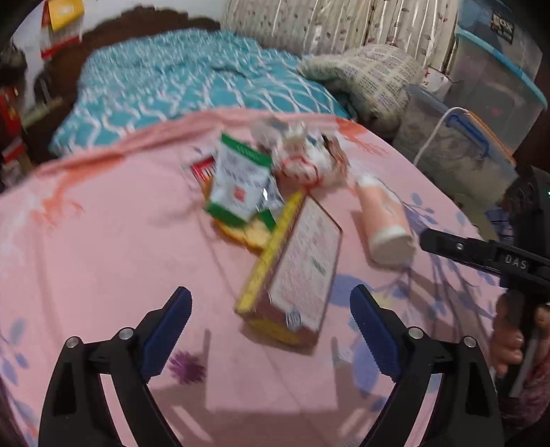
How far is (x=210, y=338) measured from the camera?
140 mm

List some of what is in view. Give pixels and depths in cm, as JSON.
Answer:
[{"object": "green-and-white foil sachet", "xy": [239, 182], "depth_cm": 20.8}, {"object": "teal patterned quilt", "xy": [193, 77], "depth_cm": 68.4}, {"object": "yellow-edged rectangular cardboard box", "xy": [295, 267], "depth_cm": 14.7}, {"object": "orange-yellow flat wrapper", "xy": [243, 235], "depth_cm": 19.8}, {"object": "pink floral bedsheet", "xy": [102, 242], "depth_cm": 17.0}, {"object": "peach-and-white squeeze tube", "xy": [385, 221], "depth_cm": 19.7}]

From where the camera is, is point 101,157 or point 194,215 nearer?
point 194,215

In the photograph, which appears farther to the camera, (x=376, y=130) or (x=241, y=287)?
(x=376, y=130)

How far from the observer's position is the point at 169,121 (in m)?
0.34

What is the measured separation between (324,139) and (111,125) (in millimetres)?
434

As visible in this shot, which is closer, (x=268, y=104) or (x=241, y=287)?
(x=241, y=287)

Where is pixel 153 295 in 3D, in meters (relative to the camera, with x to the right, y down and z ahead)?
(-0.101, 0.058, 0.151)

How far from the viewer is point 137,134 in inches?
12.05

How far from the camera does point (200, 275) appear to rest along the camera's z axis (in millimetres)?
173

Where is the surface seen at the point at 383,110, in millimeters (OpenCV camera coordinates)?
(342, -359, 551)

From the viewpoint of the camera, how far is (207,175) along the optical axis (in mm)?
213

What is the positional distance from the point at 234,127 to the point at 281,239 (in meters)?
0.31

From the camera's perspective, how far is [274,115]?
17.43 inches

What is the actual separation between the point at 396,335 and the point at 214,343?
12.6 centimetres

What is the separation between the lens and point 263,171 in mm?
227

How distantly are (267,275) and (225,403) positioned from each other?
0.327 feet

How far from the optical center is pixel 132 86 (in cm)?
57.5
